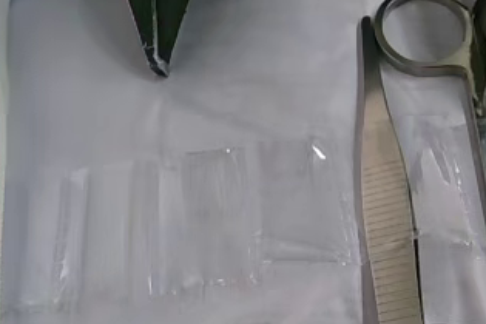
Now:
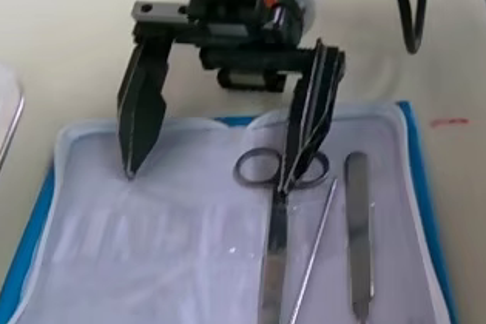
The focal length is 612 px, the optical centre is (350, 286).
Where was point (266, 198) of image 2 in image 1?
[452, 102]
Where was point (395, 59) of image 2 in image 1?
out of view
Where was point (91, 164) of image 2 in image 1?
[66, 47]
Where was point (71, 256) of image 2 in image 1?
[68, 287]
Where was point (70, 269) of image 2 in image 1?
[72, 322]
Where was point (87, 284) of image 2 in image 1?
out of view
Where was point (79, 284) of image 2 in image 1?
out of view
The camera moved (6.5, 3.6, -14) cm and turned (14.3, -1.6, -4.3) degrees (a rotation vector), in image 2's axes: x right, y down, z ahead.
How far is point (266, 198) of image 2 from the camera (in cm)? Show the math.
In image 1: (452, 102)
Lens distortion: small
With the camera's turn undone = (452, 102) rotated by (-14.3, 1.6, 4.3) degrees = (473, 268)
Shift in x = 473 - 266 = 207 px
Pixels from centre = 473 - 350 = 123 px
Depth = (focal length × move right - pixels from centre × move ahead) / shift = (612 × 6.5 - 123 × (-14)) / 207 = (3978 - (-1722)) / 207 = 5700 / 207 = 27.5 cm
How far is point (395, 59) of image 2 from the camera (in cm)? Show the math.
In image 1: out of view, so can't triangulate
Depth ≈ 34.7 cm
